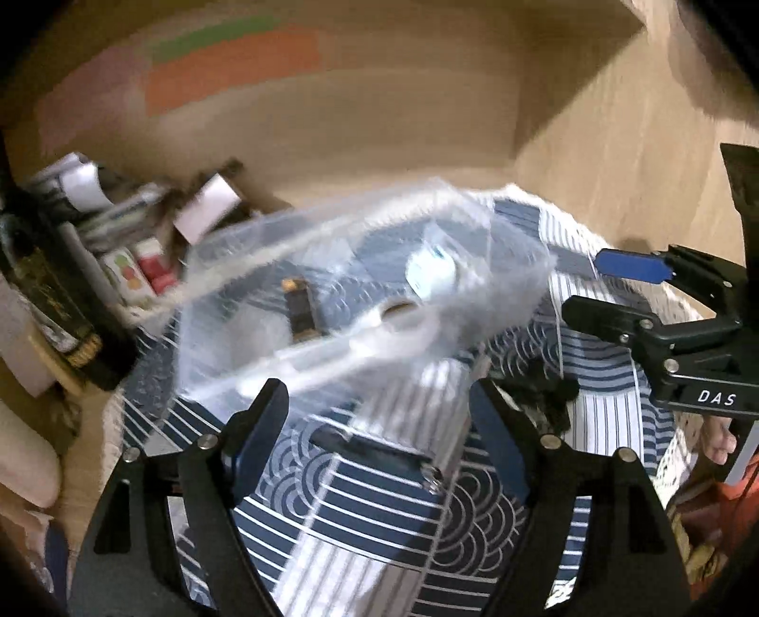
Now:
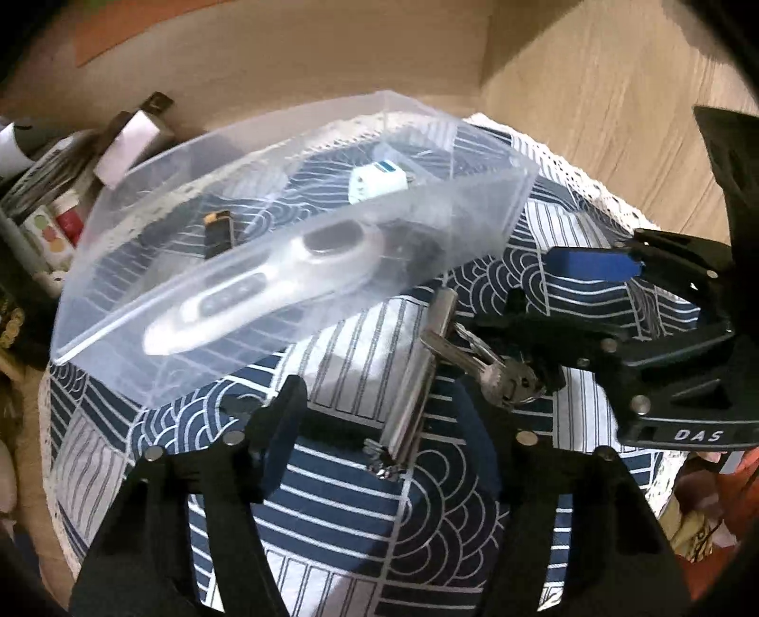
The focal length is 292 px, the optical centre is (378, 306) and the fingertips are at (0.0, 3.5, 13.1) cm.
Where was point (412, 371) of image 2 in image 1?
[457, 417]
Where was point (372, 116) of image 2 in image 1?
[422, 194]
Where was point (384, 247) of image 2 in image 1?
[438, 323]
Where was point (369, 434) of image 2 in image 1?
[424, 460]
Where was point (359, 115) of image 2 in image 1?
[410, 194]
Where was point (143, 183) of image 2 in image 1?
[225, 244]
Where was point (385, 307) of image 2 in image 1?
[437, 369]
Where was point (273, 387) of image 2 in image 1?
[351, 426]
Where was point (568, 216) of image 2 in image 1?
[586, 283]
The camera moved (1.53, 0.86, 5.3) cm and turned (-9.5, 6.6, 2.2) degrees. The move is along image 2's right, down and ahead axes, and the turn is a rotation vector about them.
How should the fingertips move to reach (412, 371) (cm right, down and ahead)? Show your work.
Same point in image 1: (457, 417)
Lens distortion: too large to triangulate
Estimated depth: about 13.1 cm
Right of the camera = (x - centre x) * depth / focal length = (412 - 378) * 13.1 / 292 = 1.5 cm
Down from the camera = (y - centre y) * depth / focal length = (371 - 306) * 13.1 / 292 = 2.9 cm
From the fingertips = (right, down, depth) - fingertips = (1.5, 2.9, 13.1) - (0.0, 3.5, 13.1) = (1.5, -0.6, 0.0) cm
If I closed now, would that point be between the fingertips? yes
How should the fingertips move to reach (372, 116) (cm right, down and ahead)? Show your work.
Same point in image 1: (422, 194)
Lens distortion: too large to triangulate
Estimated depth: about 22.5 cm
Right of the camera: about -0.6 cm
Down from the camera: about -17.3 cm
From the fingertips = (right, down, depth) - fingertips = (-0.6, -17.3, 22.5) - (0.0, 3.5, 13.1) = (-0.6, -20.8, 9.4) cm
If I closed now, would that point be between the fingertips? no
